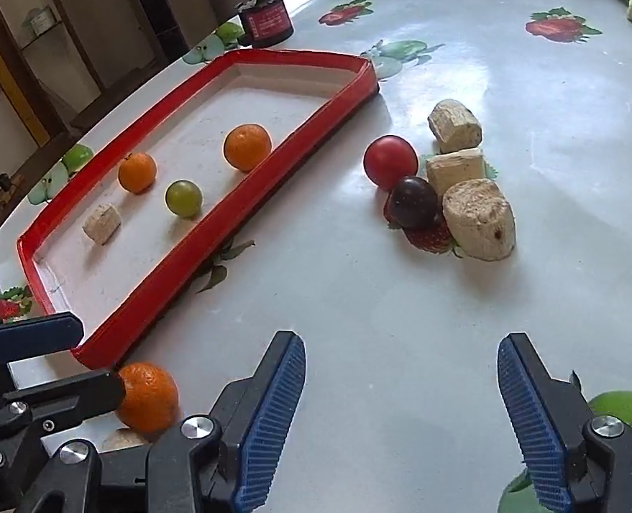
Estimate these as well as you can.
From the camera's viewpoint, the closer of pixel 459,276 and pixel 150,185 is pixel 459,276.
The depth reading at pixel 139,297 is 23.7 centimetres.
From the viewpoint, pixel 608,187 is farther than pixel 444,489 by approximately 5.6 centimetres.
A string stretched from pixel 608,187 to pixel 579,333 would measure 9.6 centimetres.
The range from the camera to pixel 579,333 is 16.7 centimetres.
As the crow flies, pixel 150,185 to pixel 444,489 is 32.2 centimetres.
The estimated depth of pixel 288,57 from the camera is 38.3 centimetres.
